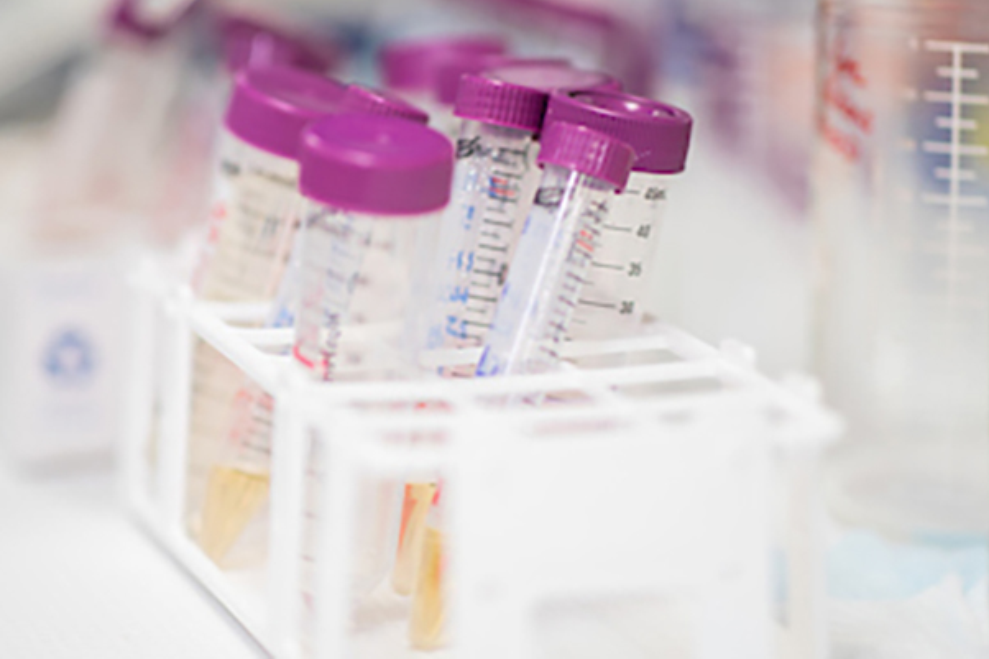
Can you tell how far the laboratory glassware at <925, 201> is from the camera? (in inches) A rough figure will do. About 21in.
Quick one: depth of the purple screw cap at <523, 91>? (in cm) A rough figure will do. About 47cm.
